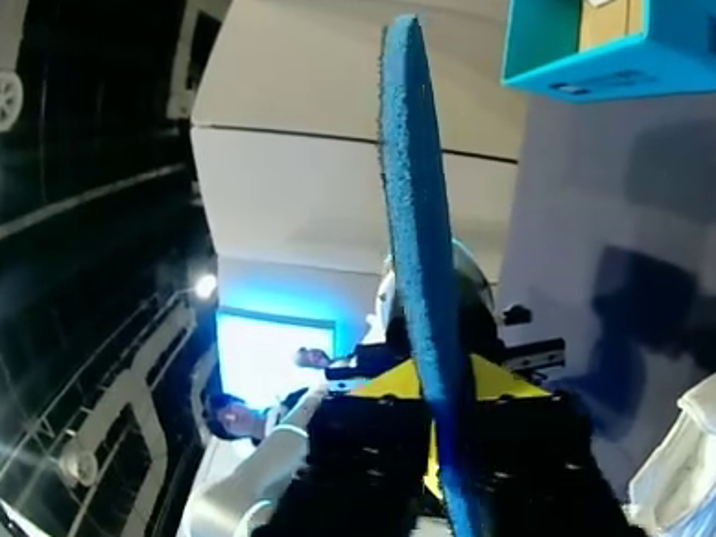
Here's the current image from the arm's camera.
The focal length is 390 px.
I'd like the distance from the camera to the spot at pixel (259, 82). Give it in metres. It's about 1.508m away.
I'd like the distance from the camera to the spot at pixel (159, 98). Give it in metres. It's about 3.829m away.
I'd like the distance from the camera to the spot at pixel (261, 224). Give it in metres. It's about 1.909m away.
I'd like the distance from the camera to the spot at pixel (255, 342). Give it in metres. It's about 2.065m away.
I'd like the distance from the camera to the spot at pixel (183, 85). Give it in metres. It's about 4.125m away.
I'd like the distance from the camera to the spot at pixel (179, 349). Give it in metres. It's about 4.922m away.
